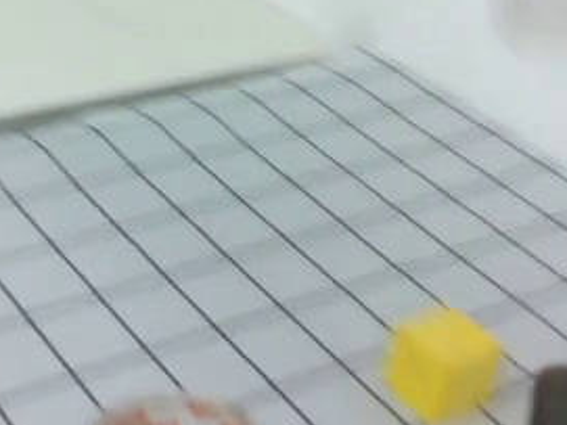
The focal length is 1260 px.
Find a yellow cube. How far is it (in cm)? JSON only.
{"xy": [444, 367], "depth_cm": 56.1}
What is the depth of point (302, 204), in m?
0.730
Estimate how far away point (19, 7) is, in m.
0.947
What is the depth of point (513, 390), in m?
0.600
